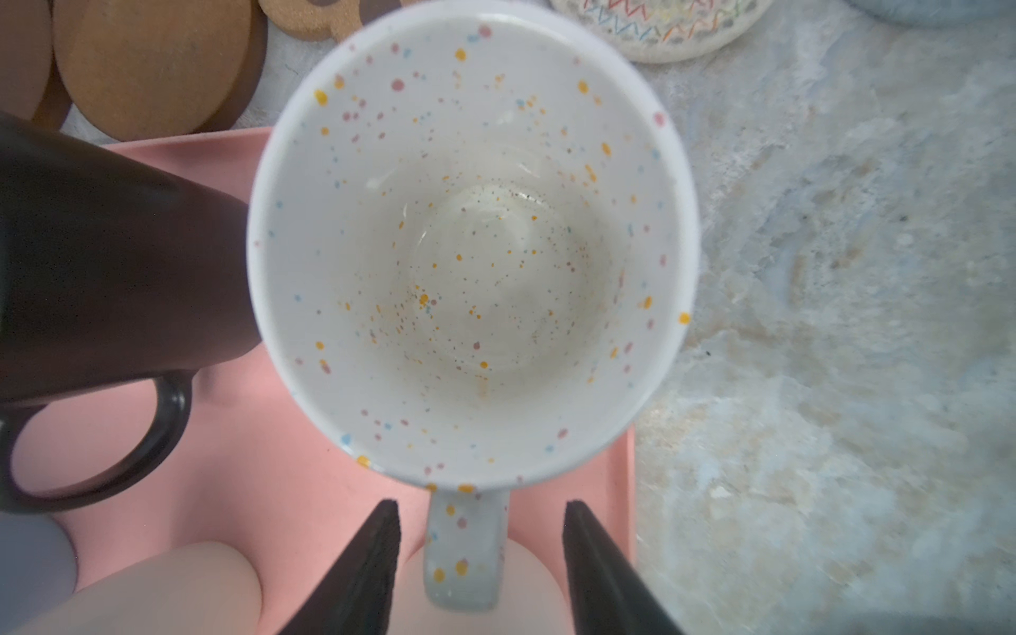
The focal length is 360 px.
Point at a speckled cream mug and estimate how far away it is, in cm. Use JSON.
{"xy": [474, 228], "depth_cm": 15.9}
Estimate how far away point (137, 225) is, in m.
0.110
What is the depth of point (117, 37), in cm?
17.5
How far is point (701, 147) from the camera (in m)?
0.151
